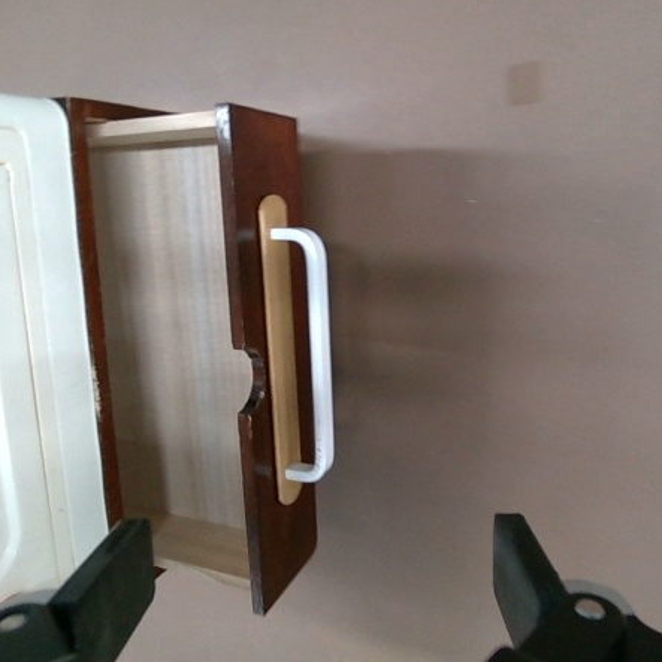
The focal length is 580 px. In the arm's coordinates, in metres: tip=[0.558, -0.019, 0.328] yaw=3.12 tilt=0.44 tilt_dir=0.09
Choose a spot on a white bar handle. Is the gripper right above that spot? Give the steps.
White bar handle: pixel (319, 348)
Where the gripper would land: (517, 297)
Error right in the picture ~ -0.102 m
Error up in the picture ~ -0.017 m
Picture right, in the arm's axes = (cos(yaw), sin(yaw)) = (cos(3.12), sin(3.12)) = (-1.000, 0.022)
Picture up, in the arm's axes = (-sin(yaw), cos(yaw)) = (-0.022, -1.000)
Move = error right * picture right + error up * picture up = -0.102 * (-1.000, 0.022) + (-0.017) * (-0.022, -1.000) = (0.102, 0.015) m
New position = tip + move = (0.558, -0.019) + (0.102, 0.015) = (0.660, -0.004) m
Distance to move = sqrt(0.102**2 + 0.015**2) = 0.103 m
Lined up (within 0.02 m)? 0.103 >= 0.02, so no
